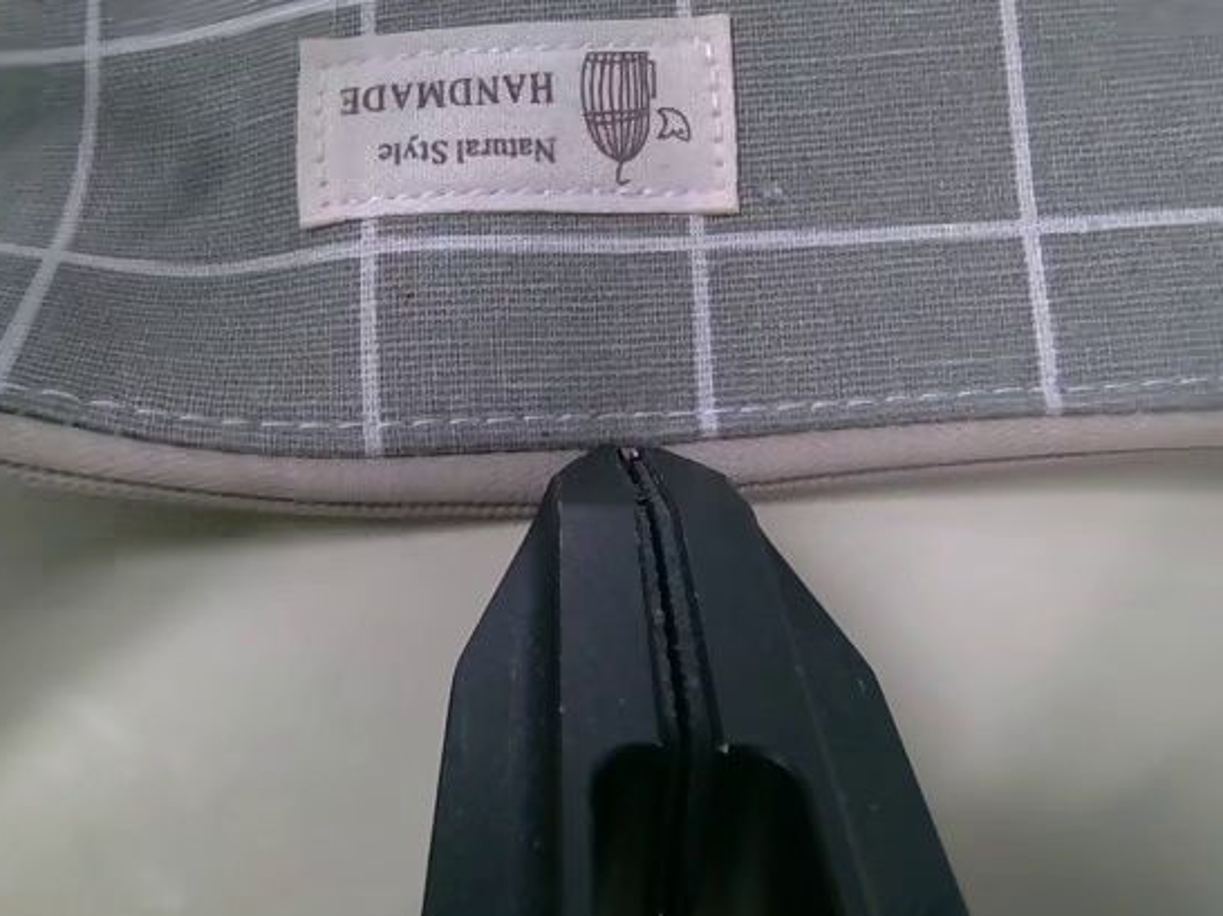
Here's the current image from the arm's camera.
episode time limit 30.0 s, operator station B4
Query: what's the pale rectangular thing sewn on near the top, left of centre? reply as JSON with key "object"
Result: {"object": "fabric label"}
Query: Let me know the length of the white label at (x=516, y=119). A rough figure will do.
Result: At its longest, the white label at (x=516, y=119) measures roughly 0.05 m.
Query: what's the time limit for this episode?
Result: The episode time limit is 30.0 s.
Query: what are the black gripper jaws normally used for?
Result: gripping and holding things
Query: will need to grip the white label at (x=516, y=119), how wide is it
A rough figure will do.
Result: The physical width of the white label at (x=516, y=119) comes out to 0.02 m.
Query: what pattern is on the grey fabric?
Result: white grid lines
